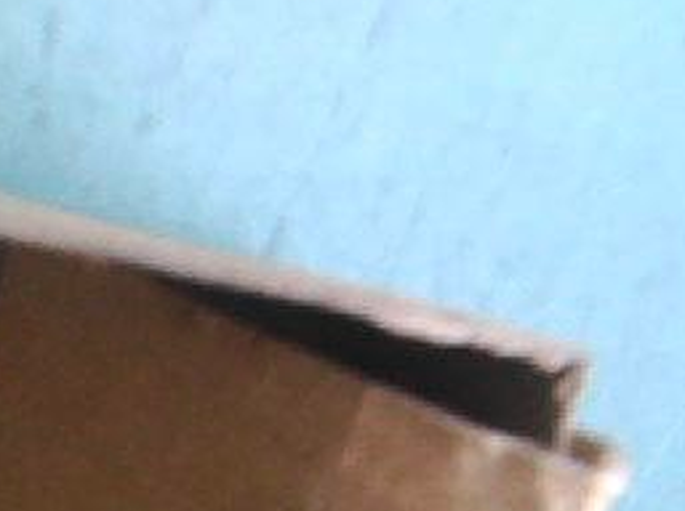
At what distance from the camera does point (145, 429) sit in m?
0.130

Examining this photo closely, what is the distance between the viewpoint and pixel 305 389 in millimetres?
108

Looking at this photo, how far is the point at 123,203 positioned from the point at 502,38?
0.063 metres

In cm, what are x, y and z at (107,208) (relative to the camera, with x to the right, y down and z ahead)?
(-3.5, -0.7, 19.3)

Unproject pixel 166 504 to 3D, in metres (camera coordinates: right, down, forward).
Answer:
(-0.017, 0.024, 0.124)

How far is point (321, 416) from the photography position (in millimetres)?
106

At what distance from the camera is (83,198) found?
0.628 ft

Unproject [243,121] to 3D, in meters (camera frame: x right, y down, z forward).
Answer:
(-0.015, -0.020, 0.197)

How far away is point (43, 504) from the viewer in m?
0.150

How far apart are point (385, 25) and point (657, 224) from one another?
0.183 ft

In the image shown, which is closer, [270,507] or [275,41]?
[270,507]

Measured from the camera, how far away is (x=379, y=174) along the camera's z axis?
0.671 feet

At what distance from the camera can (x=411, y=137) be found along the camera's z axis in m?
0.205

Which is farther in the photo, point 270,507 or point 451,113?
point 451,113

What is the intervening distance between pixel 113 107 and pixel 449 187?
5.4 cm

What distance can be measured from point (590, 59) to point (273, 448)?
12.0cm

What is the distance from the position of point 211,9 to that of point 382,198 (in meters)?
0.039

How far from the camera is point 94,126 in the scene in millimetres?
191

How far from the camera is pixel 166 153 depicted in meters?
0.194

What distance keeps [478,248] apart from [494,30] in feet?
0.110
